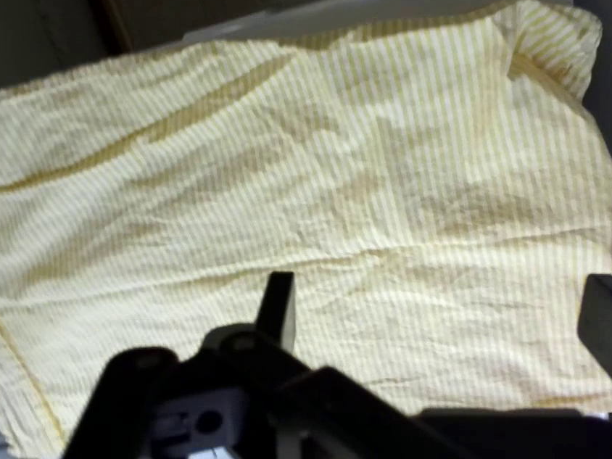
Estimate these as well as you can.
Nearer to camera: point (566, 96), or point (159, 405)? point (159, 405)
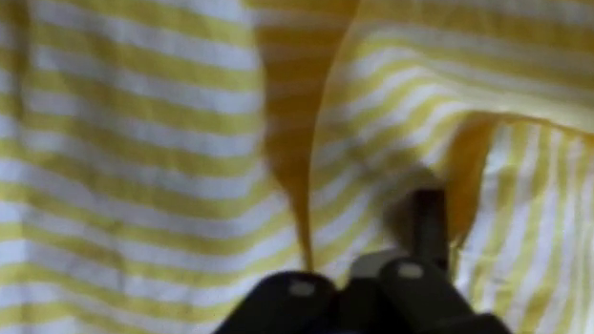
Nearer to camera: point (200, 89), or point (298, 164)? point (200, 89)
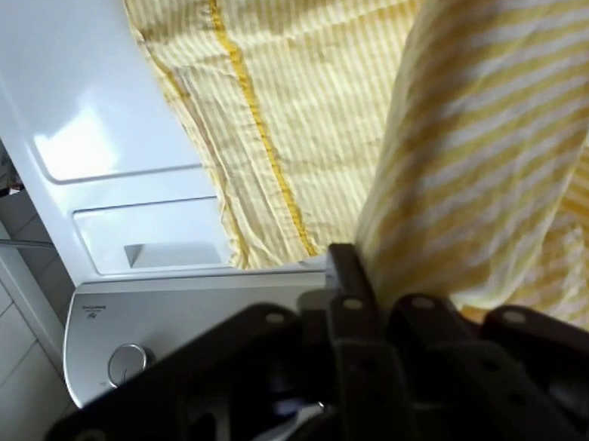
Nearer to camera: point (184, 218), or point (303, 396)? point (303, 396)
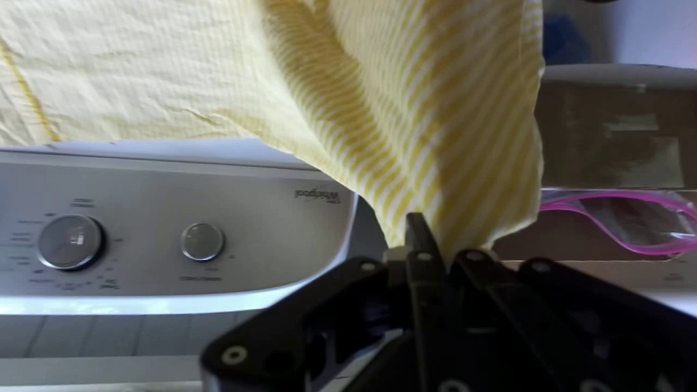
Nearer to camera: point (164, 35), or point (157, 133)? point (164, 35)
